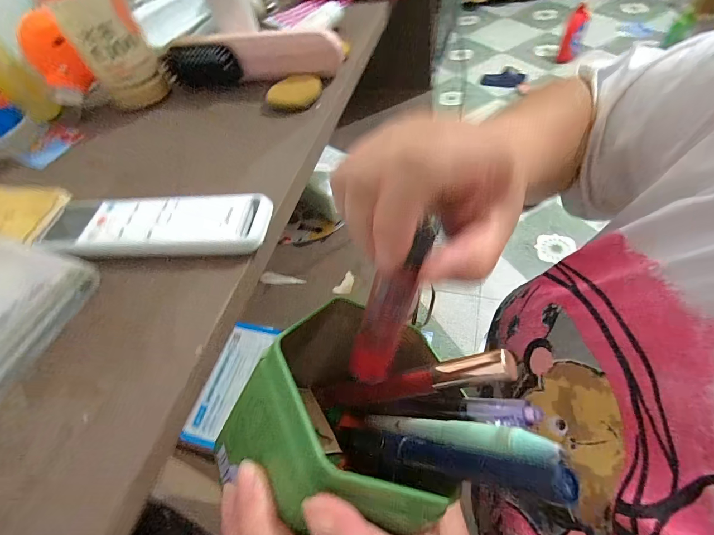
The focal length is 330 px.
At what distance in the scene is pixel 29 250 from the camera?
0.228m

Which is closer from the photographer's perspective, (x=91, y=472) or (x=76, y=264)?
(x=91, y=472)

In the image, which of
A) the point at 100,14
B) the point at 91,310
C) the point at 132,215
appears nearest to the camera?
the point at 91,310

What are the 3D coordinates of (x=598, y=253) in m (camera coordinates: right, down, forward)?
(0.157, -0.009, 0.217)

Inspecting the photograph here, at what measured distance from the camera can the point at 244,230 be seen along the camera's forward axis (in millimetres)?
215

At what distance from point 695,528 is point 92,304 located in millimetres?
320

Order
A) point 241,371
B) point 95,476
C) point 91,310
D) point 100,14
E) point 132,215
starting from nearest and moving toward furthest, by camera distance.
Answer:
1. point 95,476
2. point 91,310
3. point 132,215
4. point 100,14
5. point 241,371

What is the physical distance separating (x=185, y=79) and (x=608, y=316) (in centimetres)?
43.5

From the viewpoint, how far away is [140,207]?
24.1cm

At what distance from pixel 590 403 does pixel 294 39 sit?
1.211ft

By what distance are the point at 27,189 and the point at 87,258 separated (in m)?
0.149

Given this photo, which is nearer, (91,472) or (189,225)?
(91,472)

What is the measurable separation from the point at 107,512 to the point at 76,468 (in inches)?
1.17

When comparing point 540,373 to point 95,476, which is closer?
point 95,476

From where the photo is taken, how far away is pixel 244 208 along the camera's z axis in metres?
0.225

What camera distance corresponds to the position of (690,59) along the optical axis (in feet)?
0.698

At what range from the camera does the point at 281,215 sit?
25.4 cm

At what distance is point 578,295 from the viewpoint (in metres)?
0.209

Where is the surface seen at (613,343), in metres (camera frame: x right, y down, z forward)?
(0.142, 0.042, 0.184)

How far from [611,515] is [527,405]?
2.94 inches

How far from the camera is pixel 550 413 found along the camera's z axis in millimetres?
201

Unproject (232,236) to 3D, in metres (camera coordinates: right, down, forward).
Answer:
(-0.079, -0.020, 0.212)

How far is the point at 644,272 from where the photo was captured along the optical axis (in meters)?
0.182
